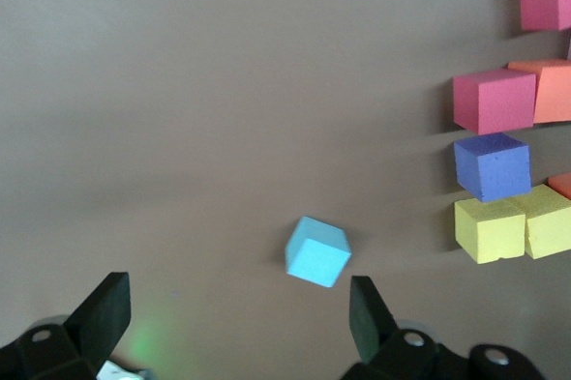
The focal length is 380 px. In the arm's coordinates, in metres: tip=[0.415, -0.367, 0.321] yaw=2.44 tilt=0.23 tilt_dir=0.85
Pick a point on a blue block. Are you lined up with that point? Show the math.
Blue block: at (317, 253)
Going straight down, the gripper lands at: (256, 119)
Offset right in the picture ≈ 0.074 m
Offset up in the picture ≈ -0.162 m
Picture right, in the arm's axes = (cos(yaw), sin(yaw)) = (cos(2.44), sin(2.44)) = (-0.764, 0.645)
Picture up, in the arm's axes = (-sin(yaw), cos(yaw)) = (-0.645, -0.764)
Move = offset right * picture right + offset up * picture up = 0.074 * (-0.764, 0.645) + (-0.162) * (-0.645, -0.764) = (0.048, 0.171) m
Target = tip + move = (0.415, -0.367) + (0.048, 0.171) = (0.463, -0.196) m
Length of the move = sqrt(0.048^2 + 0.171^2) = 0.178 m
Lined up (within 0.02 m)? 0.178 >= 0.02, so no
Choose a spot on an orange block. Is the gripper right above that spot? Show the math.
Orange block: at (553, 104)
Going straight down, the gripper lands at: (256, 119)
Offset right in the picture ≈ 0.329 m
Offset up in the picture ≈ 0.025 m
Picture right, in the arm's axes = (cos(yaw), sin(yaw)) = (cos(2.44), sin(2.44)) = (-0.764, 0.645)
Picture up, in the arm's axes = (-sin(yaw), cos(yaw)) = (-0.645, -0.764)
Move = offset right * picture right + offset up * picture up = 0.329 * (-0.764, 0.645) + 0.025 * (-0.645, -0.764) = (-0.267, 0.193) m
Target = tip + move = (0.415, -0.367) + (-0.267, 0.193) = (0.148, -0.174) m
Length of the move = sqrt((-0.267)^2 + 0.193^2) = 0.329 m
Lined up (within 0.02 m)? 0.329 >= 0.02, so no
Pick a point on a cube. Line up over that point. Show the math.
Cube: at (492, 100)
Going straight down, the gripper lands at: (256, 119)
Offset right in the picture ≈ 0.260 m
Offset up in the picture ≈ 0.032 m
Picture right, in the arm's axes = (cos(yaw), sin(yaw)) = (cos(2.44), sin(2.44)) = (-0.764, 0.645)
Picture up, in the arm's axes = (-sin(yaw), cos(yaw)) = (-0.645, -0.764)
Move = offset right * picture right + offset up * picture up = 0.260 * (-0.764, 0.645) + 0.032 * (-0.645, -0.764) = (-0.219, 0.143) m
Target = tip + move = (0.415, -0.367) + (-0.219, 0.143) = (0.196, -0.224) m
Length of the move = sqrt((-0.219)^2 + 0.143^2) = 0.262 m
Lined up before the move (within 0.02 m)? 0.262 >= 0.02, so no
